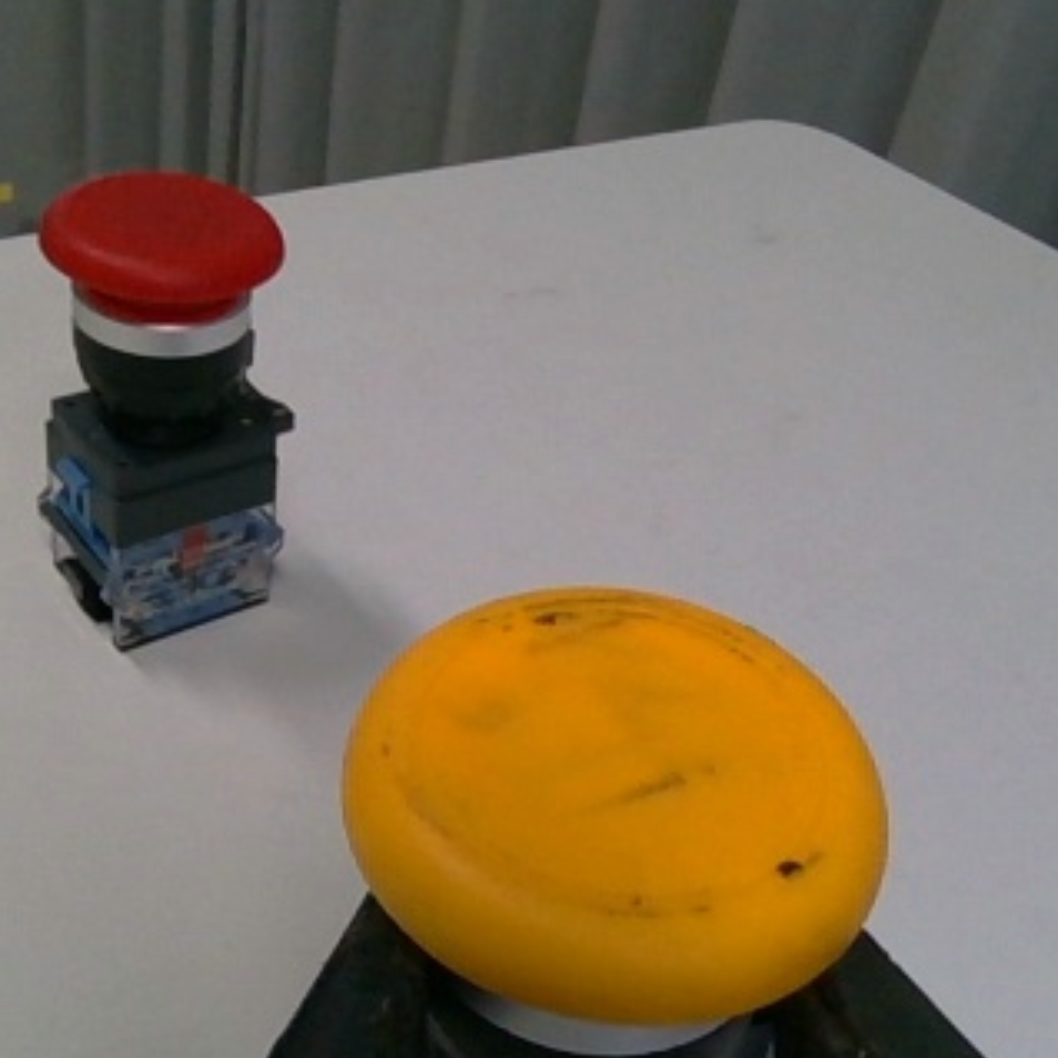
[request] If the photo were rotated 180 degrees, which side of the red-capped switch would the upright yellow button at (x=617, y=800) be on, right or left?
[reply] Left
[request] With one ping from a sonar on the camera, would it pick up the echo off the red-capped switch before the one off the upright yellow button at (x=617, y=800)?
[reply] No
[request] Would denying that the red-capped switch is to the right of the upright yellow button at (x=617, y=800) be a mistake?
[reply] No
